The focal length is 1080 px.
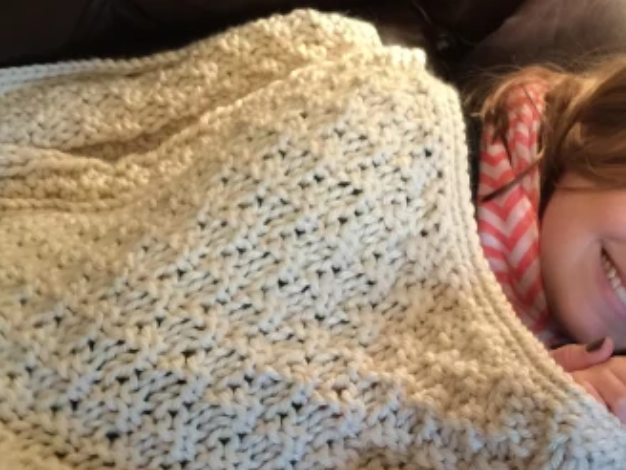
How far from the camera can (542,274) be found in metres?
1.07

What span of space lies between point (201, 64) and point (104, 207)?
0.20m

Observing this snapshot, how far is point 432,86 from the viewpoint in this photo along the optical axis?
104 centimetres

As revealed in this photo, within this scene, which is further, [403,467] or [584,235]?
[584,235]

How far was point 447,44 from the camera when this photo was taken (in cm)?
141

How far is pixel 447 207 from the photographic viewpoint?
98 centimetres

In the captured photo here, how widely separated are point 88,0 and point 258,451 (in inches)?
21.5

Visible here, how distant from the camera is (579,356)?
966 mm

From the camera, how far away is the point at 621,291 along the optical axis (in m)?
1.04

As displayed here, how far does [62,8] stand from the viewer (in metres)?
1.16

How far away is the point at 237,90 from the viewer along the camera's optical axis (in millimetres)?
1092

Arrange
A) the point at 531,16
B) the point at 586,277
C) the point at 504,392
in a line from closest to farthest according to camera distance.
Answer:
the point at 504,392
the point at 586,277
the point at 531,16

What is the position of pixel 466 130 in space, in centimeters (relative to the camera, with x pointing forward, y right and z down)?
(114, 16, -11)

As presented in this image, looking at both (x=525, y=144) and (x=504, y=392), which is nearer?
(x=504, y=392)

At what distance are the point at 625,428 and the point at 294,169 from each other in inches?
14.1

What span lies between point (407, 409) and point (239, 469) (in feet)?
0.48

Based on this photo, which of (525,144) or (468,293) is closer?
(468,293)

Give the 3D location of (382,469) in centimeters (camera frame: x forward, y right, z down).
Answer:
(88, 6, 19)

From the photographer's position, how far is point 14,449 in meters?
0.86

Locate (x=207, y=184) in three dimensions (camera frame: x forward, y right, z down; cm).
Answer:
(96, -9, -4)

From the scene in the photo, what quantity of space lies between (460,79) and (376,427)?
62 centimetres

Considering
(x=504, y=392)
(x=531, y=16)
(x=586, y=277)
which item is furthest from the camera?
(x=531, y=16)

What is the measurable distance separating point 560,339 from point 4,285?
1.76 ft
